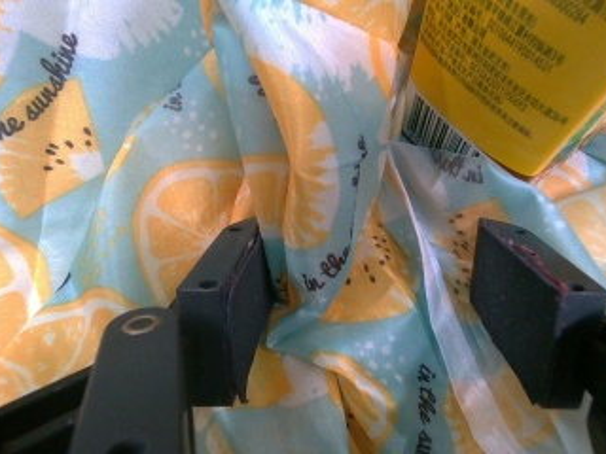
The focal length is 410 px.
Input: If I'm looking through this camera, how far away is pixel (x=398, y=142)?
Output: It's 4.2 inches away.
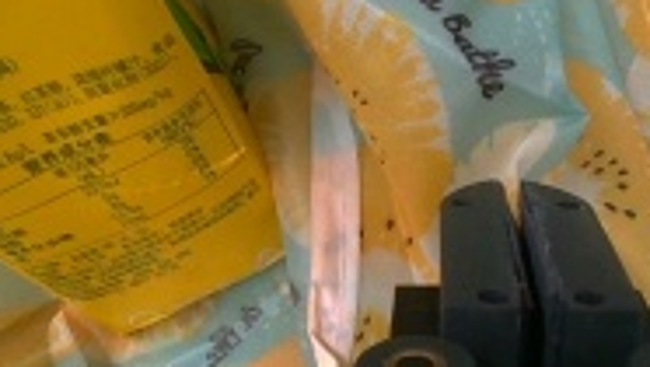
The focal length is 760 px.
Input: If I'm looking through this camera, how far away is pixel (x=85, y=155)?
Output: It's 3.9 inches away.
